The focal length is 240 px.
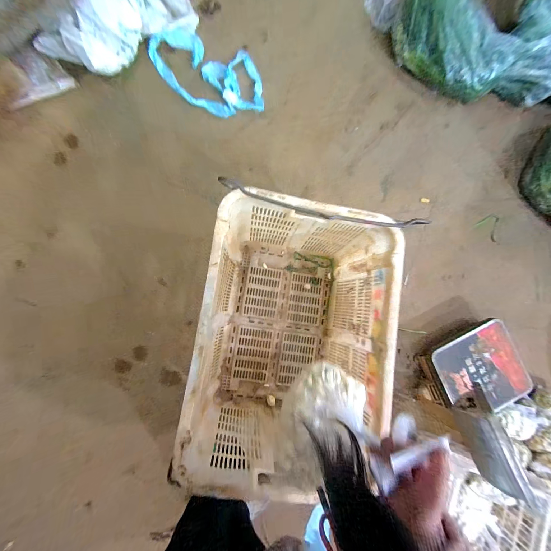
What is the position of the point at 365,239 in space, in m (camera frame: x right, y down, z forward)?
(0.269, -0.108, 0.724)

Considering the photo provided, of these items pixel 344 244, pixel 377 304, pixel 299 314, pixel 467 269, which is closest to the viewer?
pixel 377 304

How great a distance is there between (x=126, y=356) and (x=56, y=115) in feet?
2.856

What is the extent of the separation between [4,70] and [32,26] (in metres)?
0.166

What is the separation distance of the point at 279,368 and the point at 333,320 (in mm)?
267

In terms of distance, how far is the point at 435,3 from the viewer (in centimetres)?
88.8

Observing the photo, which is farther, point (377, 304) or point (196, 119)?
point (196, 119)

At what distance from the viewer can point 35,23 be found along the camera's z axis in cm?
76.9

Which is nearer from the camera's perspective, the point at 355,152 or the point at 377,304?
the point at 377,304

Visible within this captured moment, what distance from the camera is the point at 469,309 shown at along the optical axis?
1.013 metres

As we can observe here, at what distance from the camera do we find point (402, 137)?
1034 mm

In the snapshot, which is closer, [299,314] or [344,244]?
[344,244]

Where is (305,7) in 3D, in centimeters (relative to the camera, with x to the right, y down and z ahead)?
(12.5, -112.8, 101.9)

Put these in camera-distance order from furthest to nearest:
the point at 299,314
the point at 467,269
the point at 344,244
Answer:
the point at 467,269
the point at 299,314
the point at 344,244

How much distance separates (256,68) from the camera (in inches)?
38.39

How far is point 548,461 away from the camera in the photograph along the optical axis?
0.840 metres

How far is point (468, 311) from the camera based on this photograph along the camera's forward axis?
101.3 cm

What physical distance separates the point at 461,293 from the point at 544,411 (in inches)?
19.15

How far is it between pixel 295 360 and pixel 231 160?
802 millimetres

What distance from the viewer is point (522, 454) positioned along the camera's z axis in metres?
0.863

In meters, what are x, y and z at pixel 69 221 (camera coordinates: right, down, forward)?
(-0.746, -0.197, 0.875)

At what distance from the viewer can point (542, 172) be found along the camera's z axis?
1.004 metres

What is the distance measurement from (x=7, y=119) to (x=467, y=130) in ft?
6.008
